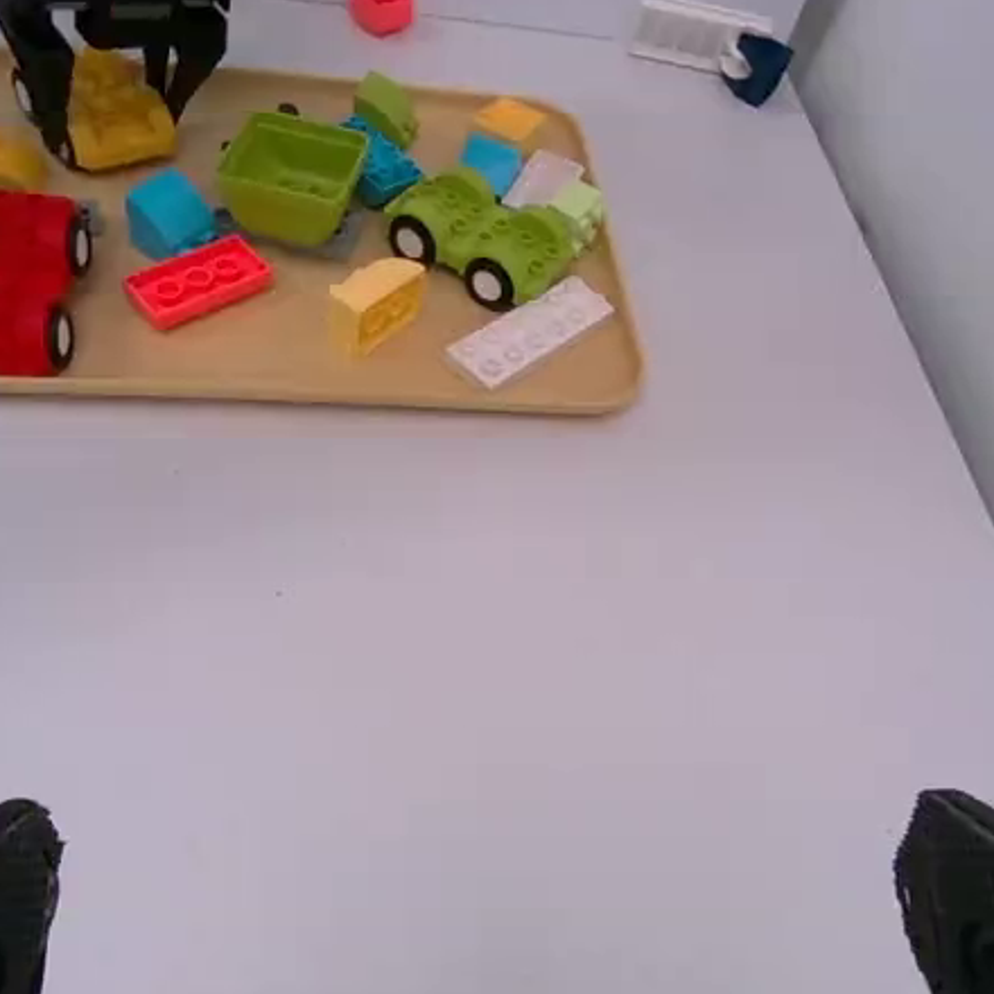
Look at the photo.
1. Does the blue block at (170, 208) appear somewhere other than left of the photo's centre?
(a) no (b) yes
(a) no
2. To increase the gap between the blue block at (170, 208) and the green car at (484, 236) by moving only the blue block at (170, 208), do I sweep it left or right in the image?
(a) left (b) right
(a) left
